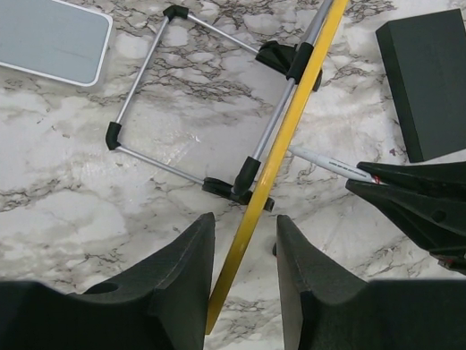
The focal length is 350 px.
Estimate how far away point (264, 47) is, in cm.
36.5
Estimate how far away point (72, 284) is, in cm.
32.0
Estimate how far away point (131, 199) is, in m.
0.34
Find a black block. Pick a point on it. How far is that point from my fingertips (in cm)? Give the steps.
Where the fingertips would meet: at (245, 222), depth ≈ 14.9 cm
Black block: at (426, 52), depth ≈ 38.5 cm
Ahead = object depth - fingertip depth = 38.5 - 14.9 = 23.6 cm
Right of the fingertips ≈ 18.9 cm
Down from the fingertips ≈ -15.8 cm
Straight-line distance = √(ahead² + right² + down²) = √(23.6² + 18.9² + (-15.8)²) = 34.1 cm
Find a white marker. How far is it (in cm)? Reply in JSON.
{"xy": [321, 160], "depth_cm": 28.0}
